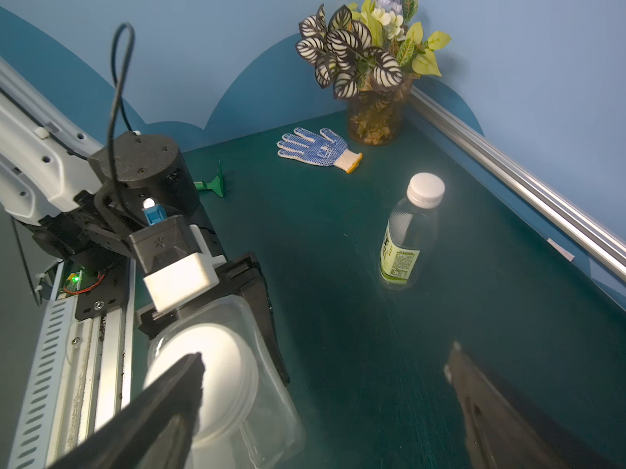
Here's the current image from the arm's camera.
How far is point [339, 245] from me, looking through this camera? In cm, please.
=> It's 50.5 centimeters away.
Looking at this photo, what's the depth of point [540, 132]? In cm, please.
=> It's about 45.8 centimeters away.
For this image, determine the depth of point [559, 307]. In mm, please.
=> That's 414 millimeters.
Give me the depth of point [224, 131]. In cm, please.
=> Approximately 71.9 centimeters.
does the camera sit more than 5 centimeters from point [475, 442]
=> Yes.
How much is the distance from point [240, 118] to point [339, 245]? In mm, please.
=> Looks like 450 millimeters.
